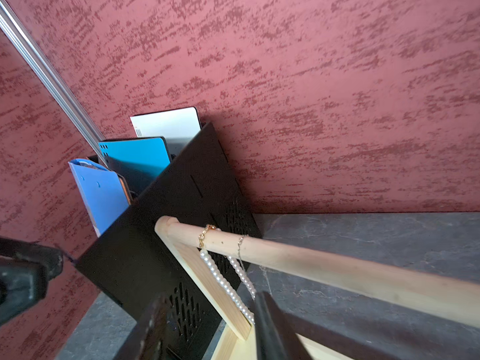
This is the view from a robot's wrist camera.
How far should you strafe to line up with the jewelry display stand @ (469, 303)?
right by 11.6 centimeters
